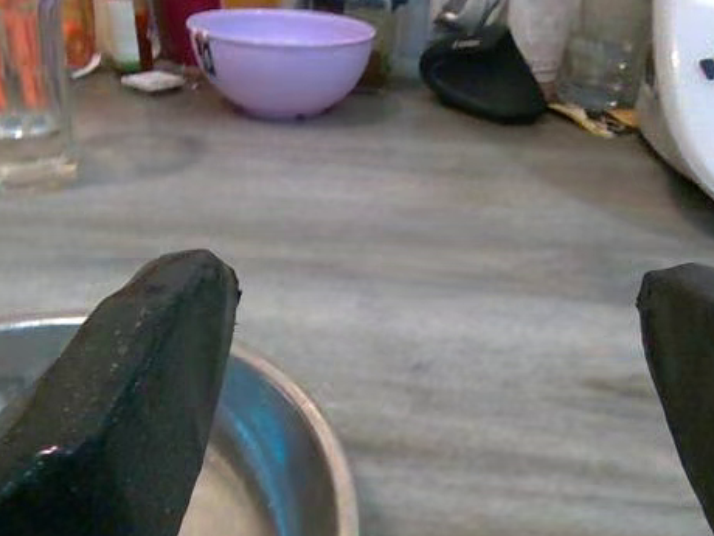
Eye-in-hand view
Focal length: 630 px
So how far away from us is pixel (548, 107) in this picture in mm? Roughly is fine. approx. 529 millimeters
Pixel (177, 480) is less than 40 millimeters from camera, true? no
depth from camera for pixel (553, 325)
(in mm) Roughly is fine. approx. 247 millimeters
